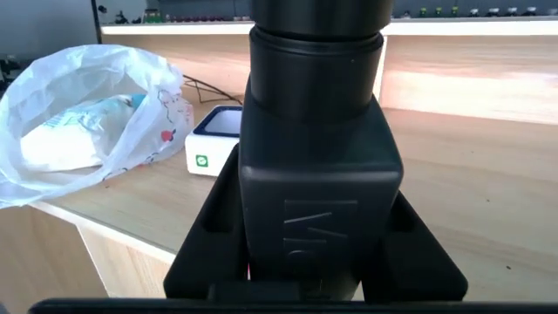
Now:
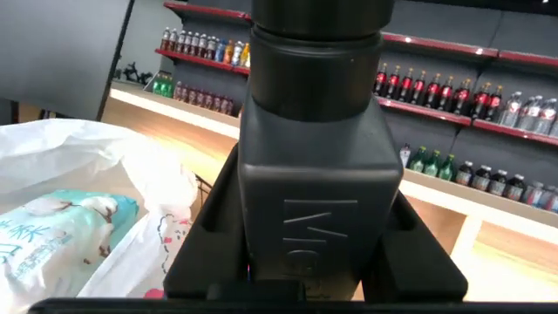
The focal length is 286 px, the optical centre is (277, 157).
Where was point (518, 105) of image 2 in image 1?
out of view
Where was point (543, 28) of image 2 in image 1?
out of view
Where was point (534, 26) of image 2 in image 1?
out of view
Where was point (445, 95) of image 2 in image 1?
out of view
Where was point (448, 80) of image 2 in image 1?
out of view
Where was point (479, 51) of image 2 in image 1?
out of view
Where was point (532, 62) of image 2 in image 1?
out of view
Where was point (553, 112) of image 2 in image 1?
out of view
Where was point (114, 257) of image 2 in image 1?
[135, 114]
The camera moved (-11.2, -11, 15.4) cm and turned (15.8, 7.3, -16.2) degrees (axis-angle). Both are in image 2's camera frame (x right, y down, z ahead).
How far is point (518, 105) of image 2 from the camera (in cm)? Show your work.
In image 1: out of view, so can't triangulate
Depth by eye ≈ 167.5 cm
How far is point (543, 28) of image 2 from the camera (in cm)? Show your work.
In image 1: out of view, so can't triangulate
Depth by eye ≈ 172.7 cm
